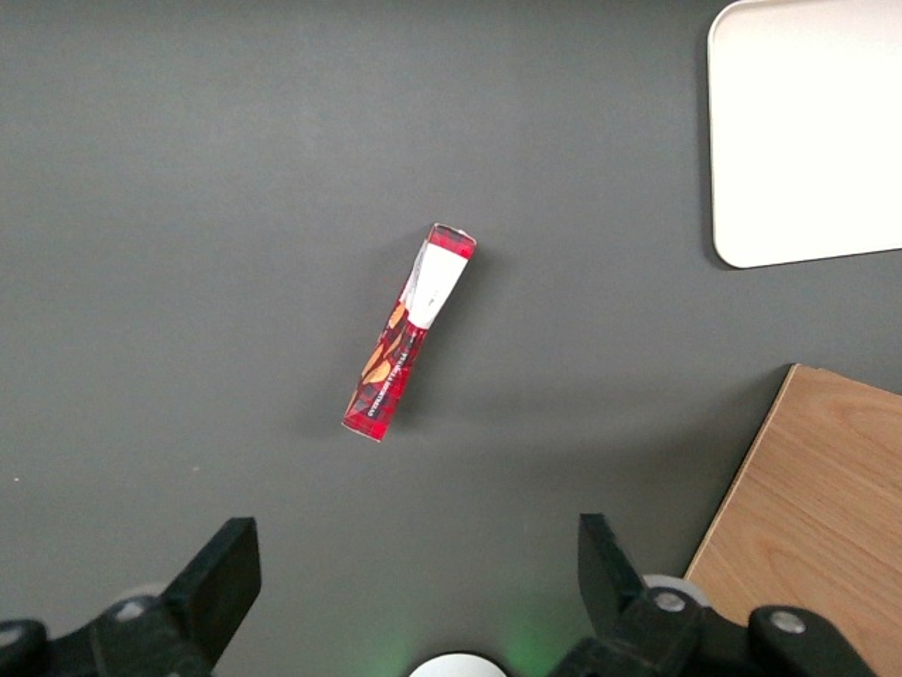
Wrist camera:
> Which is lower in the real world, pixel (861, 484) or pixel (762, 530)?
Pixel (762, 530)
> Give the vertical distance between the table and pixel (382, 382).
110 mm
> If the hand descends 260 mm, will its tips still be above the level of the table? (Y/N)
Y
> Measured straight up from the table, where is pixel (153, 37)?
0 mm
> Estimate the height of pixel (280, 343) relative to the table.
0 mm
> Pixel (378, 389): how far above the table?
111 mm
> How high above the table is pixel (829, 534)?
163 mm
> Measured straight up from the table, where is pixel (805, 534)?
140 mm
